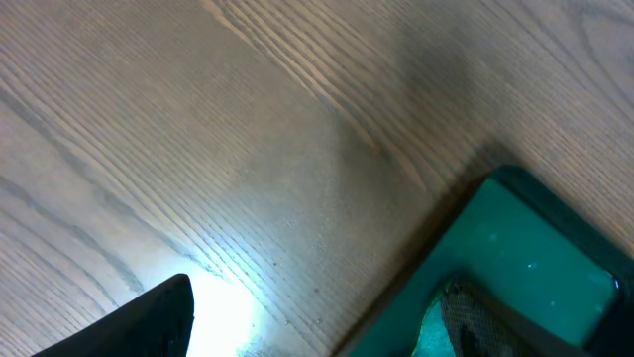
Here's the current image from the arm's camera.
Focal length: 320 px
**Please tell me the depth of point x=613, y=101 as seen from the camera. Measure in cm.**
It's about 32.6 cm away.

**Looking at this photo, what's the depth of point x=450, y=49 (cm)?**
32.3 cm or so.

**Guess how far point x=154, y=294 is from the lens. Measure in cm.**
Roughly 7.8 cm from the viewpoint.

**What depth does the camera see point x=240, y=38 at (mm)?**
It's about 313 mm away.

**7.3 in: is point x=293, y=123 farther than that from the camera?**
Yep

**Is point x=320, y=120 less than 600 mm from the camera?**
Yep

